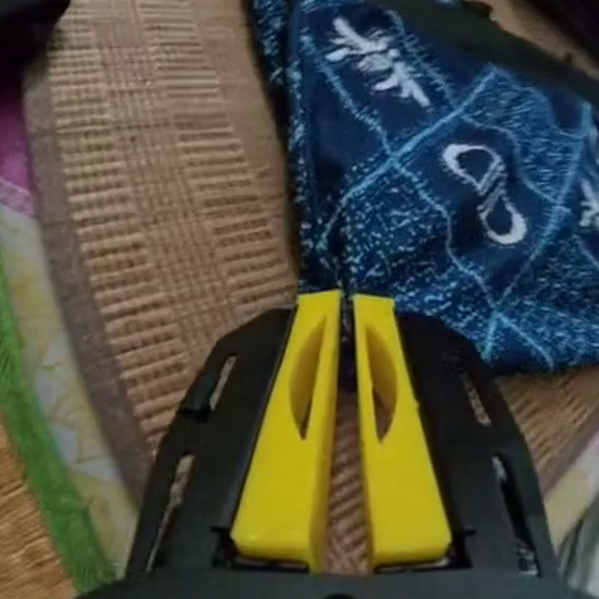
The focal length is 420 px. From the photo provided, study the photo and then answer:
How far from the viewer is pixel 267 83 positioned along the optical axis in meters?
0.267

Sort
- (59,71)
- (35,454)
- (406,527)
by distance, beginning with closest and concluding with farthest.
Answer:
(406,527) → (35,454) → (59,71)

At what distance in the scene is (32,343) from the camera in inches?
6.94

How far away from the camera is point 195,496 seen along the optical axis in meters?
0.070

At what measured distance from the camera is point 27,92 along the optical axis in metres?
0.202

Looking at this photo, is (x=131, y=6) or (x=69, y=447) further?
(x=131, y=6)

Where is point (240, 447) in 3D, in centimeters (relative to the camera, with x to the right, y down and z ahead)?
(-1.2, 2.8, 7.9)

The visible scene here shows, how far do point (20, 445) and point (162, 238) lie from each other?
0.397 feet

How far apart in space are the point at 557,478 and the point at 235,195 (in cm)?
30.5

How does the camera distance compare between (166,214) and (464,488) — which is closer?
(464,488)

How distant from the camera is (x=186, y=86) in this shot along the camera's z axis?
0.245 meters

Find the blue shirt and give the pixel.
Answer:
[469,192]

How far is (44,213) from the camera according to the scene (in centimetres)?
19.2

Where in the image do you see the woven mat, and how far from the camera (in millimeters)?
[137, 12], 243 millimeters

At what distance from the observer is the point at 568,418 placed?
0.283m

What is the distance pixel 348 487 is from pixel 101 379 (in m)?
0.132

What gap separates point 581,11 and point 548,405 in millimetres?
632

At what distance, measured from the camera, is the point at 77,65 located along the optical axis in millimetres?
218

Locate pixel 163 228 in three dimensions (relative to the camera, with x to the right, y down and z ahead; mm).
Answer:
(-72, -37, 217)
